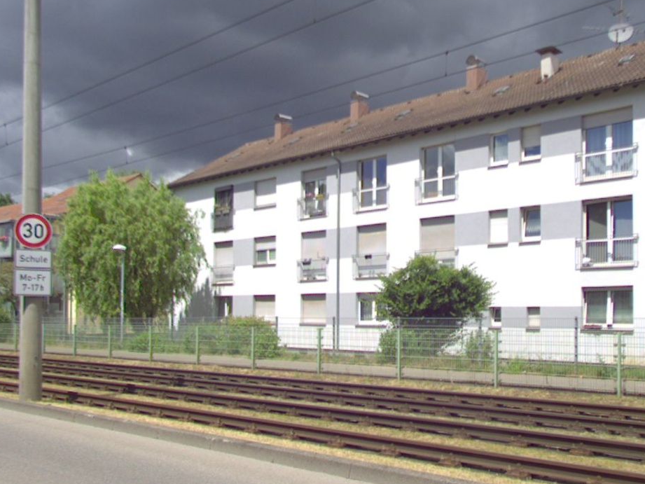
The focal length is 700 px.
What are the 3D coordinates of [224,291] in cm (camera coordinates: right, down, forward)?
(-501, 247, 3612)

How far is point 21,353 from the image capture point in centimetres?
2888

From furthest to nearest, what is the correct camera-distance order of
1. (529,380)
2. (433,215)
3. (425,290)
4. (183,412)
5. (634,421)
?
1. (433,215)
2. (425,290)
3. (529,380)
4. (183,412)
5. (634,421)

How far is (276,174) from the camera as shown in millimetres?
33746

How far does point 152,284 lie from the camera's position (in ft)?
108

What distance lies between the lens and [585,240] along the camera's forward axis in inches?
881

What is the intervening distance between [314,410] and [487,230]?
51.5ft

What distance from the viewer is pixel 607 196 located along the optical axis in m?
21.8

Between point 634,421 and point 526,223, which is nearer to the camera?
point 634,421

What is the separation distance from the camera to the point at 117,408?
39.2 ft

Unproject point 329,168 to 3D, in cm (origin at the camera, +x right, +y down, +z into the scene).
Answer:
(33, -314, 3123)

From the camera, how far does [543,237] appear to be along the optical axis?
23.3 m

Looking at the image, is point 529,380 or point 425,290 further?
point 425,290

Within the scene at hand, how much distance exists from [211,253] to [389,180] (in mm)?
12583

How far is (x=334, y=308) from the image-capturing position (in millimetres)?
30214

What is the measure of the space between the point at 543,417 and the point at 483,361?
705 centimetres

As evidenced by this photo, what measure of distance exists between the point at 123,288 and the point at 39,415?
22873 millimetres

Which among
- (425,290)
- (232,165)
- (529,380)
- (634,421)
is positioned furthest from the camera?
(232,165)

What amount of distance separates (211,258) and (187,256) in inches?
152

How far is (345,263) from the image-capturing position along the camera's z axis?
98.2ft

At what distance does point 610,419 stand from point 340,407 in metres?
4.55

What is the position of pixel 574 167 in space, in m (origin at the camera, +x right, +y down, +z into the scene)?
(8.29, -2.39, 22.74)

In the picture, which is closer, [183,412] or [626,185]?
[183,412]
